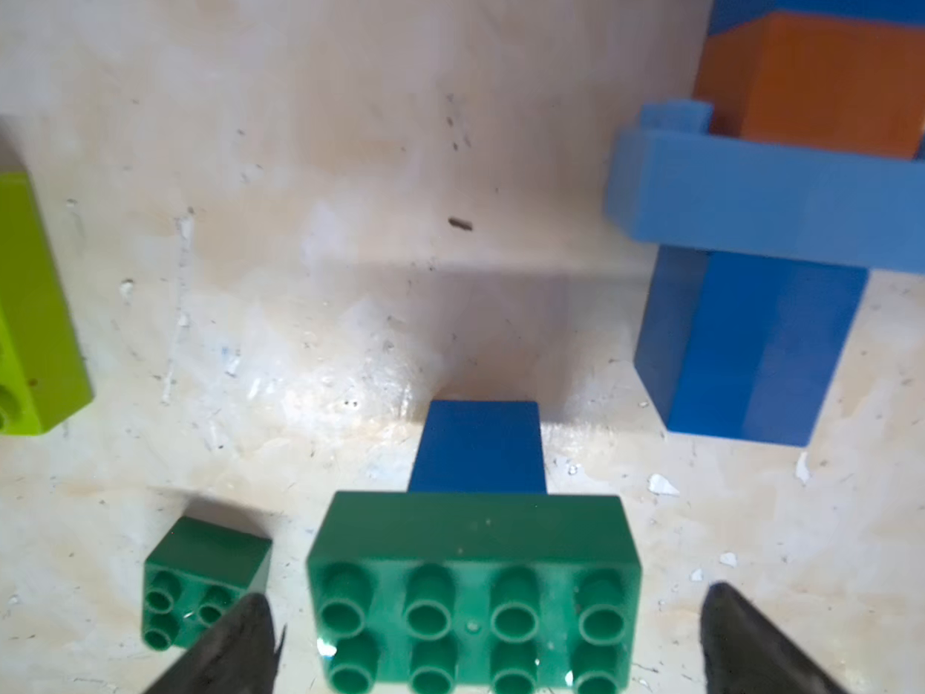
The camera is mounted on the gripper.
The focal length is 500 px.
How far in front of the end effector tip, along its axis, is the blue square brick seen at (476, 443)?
around 1.6 in
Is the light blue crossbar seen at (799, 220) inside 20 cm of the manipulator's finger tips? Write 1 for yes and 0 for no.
1
